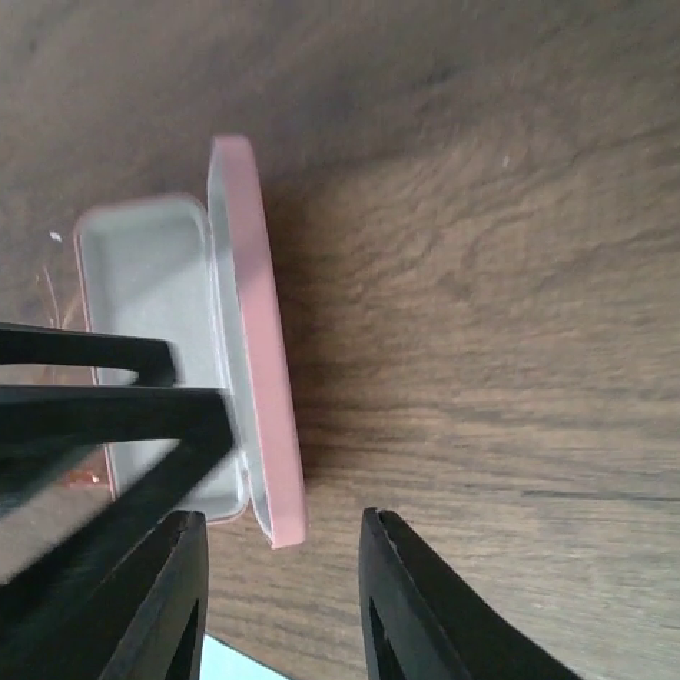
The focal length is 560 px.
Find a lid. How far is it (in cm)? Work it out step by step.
Location: (265, 418)
Opposite edges: (224, 137), (283, 546)
Span in pixels = √((283 − 224)² + (546 − 137)²) = 413 px
Physical span ≈ 16.1 cm
Distance = focal length × physical span ÷ span in pixels = 560 × 16.1 ÷ 413 = 21.8 cm
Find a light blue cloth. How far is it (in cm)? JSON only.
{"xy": [226, 666], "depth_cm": 30.7}
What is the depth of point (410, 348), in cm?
22.4
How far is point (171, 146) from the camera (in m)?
0.312
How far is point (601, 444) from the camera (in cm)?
18.1
